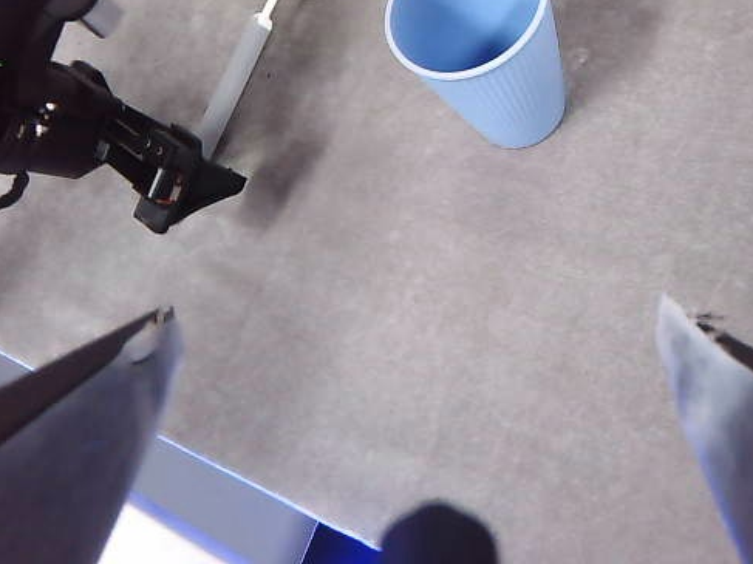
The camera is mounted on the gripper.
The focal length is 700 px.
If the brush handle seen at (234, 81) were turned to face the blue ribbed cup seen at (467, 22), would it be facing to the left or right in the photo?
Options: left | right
right
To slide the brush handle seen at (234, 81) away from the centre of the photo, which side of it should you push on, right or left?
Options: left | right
right
